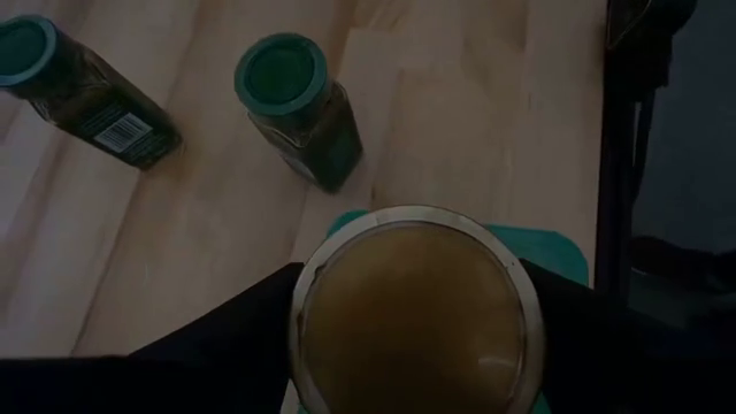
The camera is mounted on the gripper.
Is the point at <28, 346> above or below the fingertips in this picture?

In the picture, the point at <28, 346> is below the fingertips.

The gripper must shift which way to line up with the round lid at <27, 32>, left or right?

From what I can see, left.

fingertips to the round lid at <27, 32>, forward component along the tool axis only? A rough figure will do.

Close to 13cm.

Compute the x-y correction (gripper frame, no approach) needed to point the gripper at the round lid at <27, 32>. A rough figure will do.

The gripper should go 20cm left and 8cm up.

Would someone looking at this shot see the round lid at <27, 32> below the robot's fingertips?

No.

